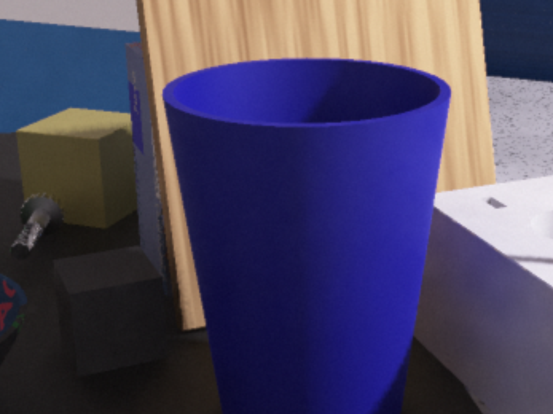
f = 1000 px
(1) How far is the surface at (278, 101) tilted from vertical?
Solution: 7 degrees
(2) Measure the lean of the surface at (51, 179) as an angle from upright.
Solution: 0 degrees
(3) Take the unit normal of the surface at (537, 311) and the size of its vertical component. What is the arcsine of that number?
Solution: 0 degrees
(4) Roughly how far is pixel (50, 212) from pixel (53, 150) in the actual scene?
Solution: 29 mm
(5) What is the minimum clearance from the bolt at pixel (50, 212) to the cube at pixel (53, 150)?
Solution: 7 mm
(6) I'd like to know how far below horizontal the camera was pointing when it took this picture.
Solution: 20 degrees
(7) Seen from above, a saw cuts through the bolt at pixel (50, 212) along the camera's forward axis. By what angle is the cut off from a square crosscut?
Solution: 90 degrees
